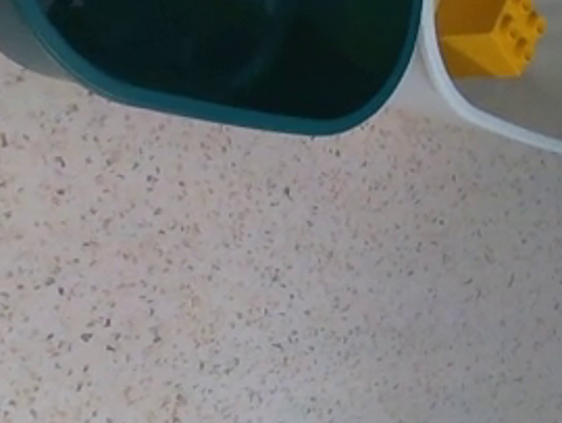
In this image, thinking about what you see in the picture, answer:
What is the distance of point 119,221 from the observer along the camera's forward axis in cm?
29.7

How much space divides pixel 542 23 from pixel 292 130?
0.190 m

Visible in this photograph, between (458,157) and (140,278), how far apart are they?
0.668ft

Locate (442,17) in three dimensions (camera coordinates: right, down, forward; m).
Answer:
(0.077, -0.093, 0.400)

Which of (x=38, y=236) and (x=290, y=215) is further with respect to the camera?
(x=290, y=215)

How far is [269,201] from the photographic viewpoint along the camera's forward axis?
347 mm

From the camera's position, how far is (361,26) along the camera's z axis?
0.305m

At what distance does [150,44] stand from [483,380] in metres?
0.291

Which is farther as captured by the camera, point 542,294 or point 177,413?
point 542,294

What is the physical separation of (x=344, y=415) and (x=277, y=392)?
1.94 inches

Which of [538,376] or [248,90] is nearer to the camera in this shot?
[248,90]

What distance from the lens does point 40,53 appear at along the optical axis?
0.213m

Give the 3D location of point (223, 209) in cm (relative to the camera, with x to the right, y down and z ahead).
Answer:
(-2.4, -0.1, 33.1)

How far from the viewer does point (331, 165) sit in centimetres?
37.1

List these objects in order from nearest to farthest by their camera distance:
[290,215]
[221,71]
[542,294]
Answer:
[221,71]
[290,215]
[542,294]

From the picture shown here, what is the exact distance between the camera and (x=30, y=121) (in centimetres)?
26.9

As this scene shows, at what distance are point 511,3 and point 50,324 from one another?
0.830 feet

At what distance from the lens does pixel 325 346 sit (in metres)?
0.382

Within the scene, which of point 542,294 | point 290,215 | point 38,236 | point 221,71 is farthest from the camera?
point 542,294

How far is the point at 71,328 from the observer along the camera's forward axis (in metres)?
0.288

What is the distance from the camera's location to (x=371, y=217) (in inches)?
15.52

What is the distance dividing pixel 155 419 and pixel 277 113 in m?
0.136

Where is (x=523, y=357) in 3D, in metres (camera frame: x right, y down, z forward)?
(0.147, 0.089, 0.504)
